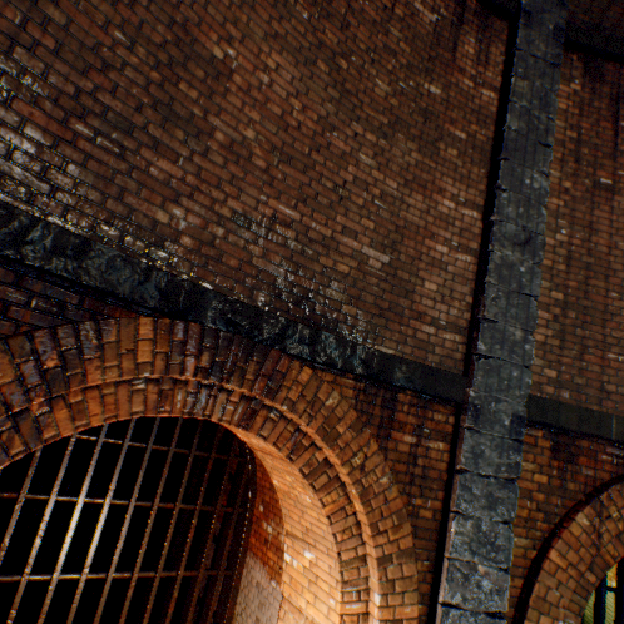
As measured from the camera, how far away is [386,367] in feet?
12.4

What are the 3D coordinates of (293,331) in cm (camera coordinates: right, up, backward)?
(-15, -17, -336)

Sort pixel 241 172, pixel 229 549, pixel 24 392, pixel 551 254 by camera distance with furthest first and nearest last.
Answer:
pixel 229 549 > pixel 551 254 > pixel 241 172 > pixel 24 392

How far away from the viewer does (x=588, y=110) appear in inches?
209

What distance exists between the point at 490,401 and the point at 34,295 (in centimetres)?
391

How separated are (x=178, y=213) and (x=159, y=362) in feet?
3.61

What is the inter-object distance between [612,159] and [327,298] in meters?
4.35

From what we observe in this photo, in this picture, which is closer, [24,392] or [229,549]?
[24,392]

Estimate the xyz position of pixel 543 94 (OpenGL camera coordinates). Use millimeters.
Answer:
(2821, 2646, -4969)

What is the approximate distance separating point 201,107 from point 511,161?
3495 mm

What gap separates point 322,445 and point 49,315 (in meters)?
2.28

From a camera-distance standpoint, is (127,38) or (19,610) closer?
(127,38)

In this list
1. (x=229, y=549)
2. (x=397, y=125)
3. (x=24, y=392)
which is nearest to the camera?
(x=24, y=392)

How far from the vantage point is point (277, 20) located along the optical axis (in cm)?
365

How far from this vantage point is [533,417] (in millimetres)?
4155

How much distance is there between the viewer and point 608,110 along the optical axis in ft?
17.5

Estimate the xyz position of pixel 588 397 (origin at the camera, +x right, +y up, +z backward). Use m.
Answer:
(3.04, -0.95, -4.39)

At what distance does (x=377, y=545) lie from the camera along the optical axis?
11.3ft

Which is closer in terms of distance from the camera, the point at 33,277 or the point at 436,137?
the point at 33,277

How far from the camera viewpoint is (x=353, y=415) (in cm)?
351

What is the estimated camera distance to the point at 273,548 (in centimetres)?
537

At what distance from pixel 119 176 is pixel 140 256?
1.76 feet

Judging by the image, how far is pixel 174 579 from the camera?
534 cm
